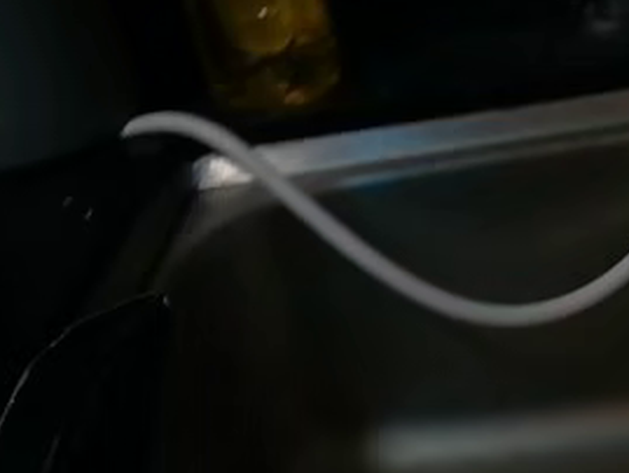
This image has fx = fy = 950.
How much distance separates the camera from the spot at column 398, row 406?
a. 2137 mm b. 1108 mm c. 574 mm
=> c
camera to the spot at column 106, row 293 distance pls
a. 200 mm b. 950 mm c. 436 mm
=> c
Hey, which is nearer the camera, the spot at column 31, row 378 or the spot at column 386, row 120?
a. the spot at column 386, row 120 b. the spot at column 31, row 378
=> b
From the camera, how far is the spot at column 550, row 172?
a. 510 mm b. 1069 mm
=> a
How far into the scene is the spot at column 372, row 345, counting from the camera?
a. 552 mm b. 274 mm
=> a
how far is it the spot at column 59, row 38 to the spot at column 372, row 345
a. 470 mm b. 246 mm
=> b
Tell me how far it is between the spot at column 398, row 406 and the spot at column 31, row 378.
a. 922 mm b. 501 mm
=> b
